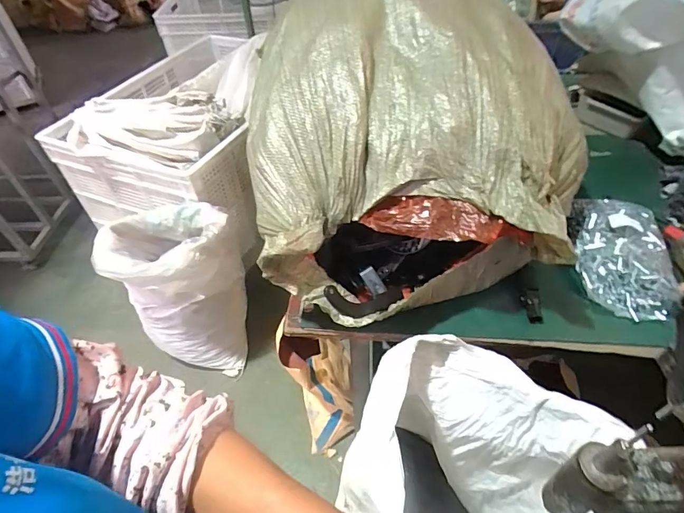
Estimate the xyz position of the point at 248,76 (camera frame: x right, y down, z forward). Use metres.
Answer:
(-0.289, -0.554, 1.284)

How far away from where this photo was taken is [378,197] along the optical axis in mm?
568

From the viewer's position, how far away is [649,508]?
1.141 ft

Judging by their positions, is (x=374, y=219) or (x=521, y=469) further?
(x=521, y=469)

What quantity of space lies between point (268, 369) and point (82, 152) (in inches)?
34.39

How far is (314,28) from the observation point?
546 mm

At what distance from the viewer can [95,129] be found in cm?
108.4

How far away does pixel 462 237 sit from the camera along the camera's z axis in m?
0.52

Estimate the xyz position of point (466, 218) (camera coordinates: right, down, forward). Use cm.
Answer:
(15.6, -4.8, 52.2)

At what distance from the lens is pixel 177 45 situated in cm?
132.3

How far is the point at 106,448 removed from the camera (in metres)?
0.27

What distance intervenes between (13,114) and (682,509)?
5.464ft

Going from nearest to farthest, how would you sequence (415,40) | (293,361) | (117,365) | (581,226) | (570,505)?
1. (117,365)
2. (570,505)
3. (415,40)
4. (581,226)
5. (293,361)

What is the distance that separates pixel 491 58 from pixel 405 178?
170mm

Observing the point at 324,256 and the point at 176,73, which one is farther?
the point at 176,73

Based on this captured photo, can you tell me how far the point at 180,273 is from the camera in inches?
40.80

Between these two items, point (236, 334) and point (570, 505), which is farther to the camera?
point (236, 334)

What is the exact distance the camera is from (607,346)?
561mm

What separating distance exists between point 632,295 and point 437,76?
1.324ft

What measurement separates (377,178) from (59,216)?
1450 mm

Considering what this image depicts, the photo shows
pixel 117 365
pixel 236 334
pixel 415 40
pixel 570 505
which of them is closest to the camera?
pixel 117 365

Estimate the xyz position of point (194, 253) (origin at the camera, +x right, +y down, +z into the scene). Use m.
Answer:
(-0.377, -0.007, 1.065)

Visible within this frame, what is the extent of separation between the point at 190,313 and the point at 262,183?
2.363ft
